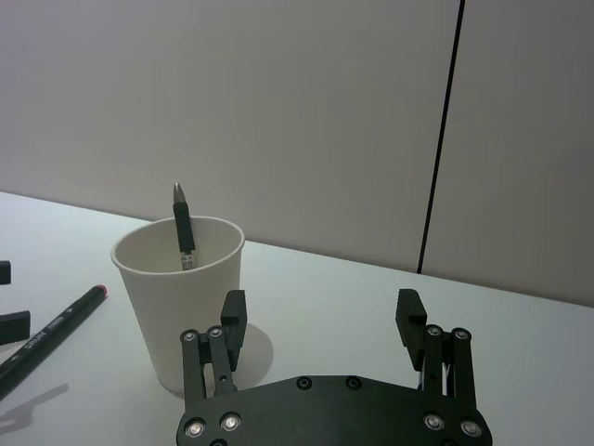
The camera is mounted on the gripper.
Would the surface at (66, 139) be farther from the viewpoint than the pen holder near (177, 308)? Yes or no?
yes
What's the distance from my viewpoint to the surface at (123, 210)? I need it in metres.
0.581 m
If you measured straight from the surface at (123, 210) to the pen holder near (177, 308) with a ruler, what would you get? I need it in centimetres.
41.4 cm
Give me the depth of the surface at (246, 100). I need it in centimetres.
43.2 cm
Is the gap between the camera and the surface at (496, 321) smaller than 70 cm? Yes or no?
yes
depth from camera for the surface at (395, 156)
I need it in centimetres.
39.7 cm
